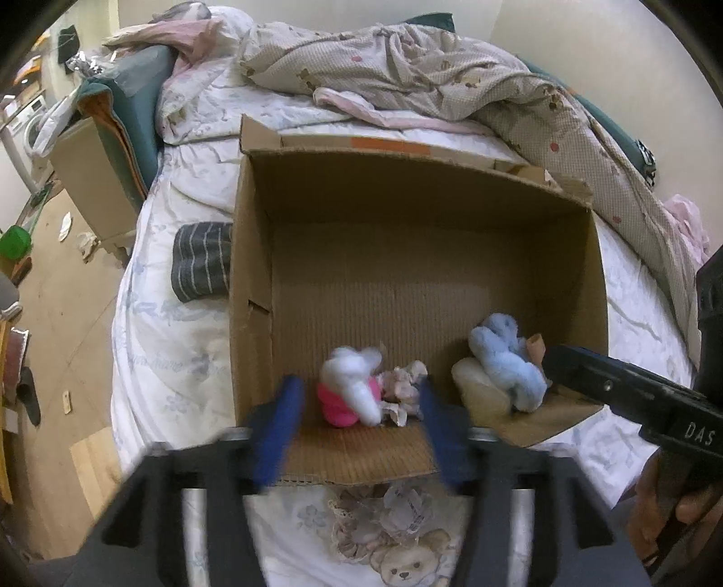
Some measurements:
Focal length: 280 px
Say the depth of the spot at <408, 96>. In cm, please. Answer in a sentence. Judging by eye, the spot at <408, 96> is 50.5 cm from the camera.
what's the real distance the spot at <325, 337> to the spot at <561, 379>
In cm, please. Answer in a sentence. As the crow flies, the spot at <325, 337> to the spot at <561, 379> is 17.7 cm.
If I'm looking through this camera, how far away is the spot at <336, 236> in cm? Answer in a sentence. The camera's distance to the spot at <336, 236> comes out to 24.0 cm.
